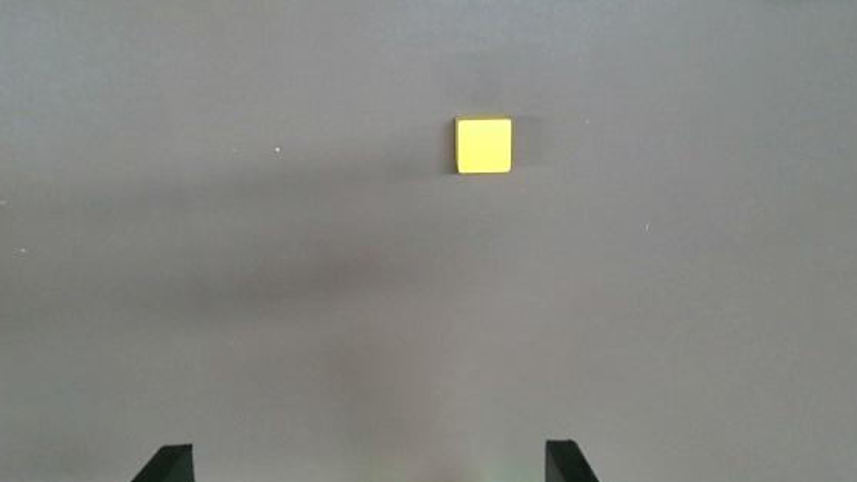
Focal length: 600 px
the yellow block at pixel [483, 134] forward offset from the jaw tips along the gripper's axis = 408 millimeters
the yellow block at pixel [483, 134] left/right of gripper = Right
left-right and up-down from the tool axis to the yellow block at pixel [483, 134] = 84 millimeters right, 108 millimeters up
